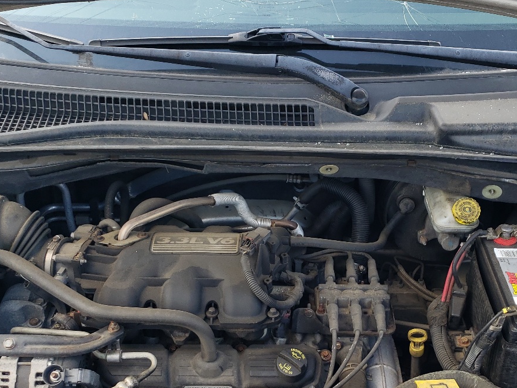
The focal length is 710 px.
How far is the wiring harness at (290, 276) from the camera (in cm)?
118.0
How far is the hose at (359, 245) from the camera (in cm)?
124.0
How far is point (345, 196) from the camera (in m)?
1.19
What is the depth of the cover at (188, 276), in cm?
114.3
